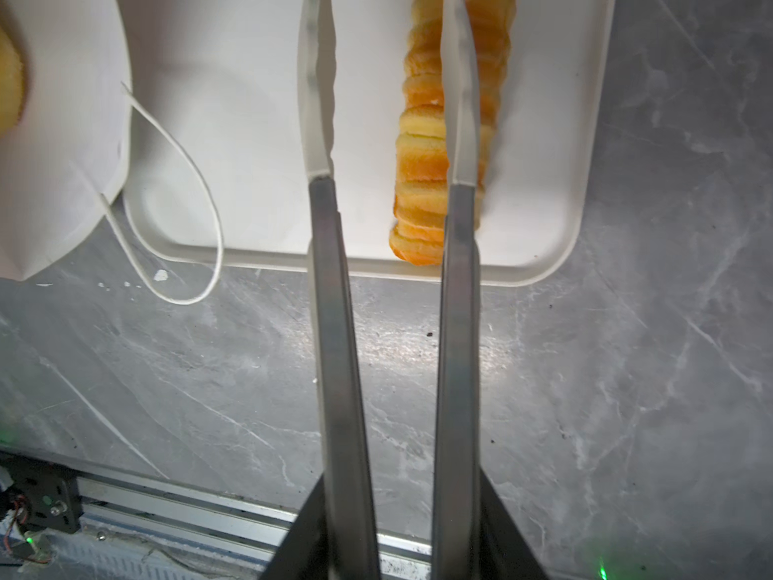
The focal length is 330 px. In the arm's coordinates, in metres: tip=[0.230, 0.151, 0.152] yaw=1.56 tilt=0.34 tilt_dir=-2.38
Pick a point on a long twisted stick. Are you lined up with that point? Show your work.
Long twisted stick: pixel (420, 155)
Going straight down, the gripper lands at: (396, 479)
Offset right in the image ≈ -0.013 m (as if seen from straight overhead; perspective puts the point's pixel right of the landing spot)
Offset up in the image ≈ 0.095 m
Image right, in the arm's axes = (cos(yaw), sin(yaw)) = (cos(1.56), sin(1.56)) = (0.011, 1.000)
Image up, in the arm's axes = (-sin(yaw), cos(yaw)) = (-1.000, 0.011)
Move = offset right * image right + offset up * image up = -0.013 * (0.011, 1.000) + 0.095 * (-1.000, 0.011) = (-0.095, -0.012) m
New position = tip + move = (0.230, 0.151) + (-0.095, -0.012) = (0.135, 0.139) m
Distance to move = sqrt((-0.095)^2 + (-0.012)^2) = 0.096 m
Lined up (within 0.02 m)? 0.096 >= 0.02, so no
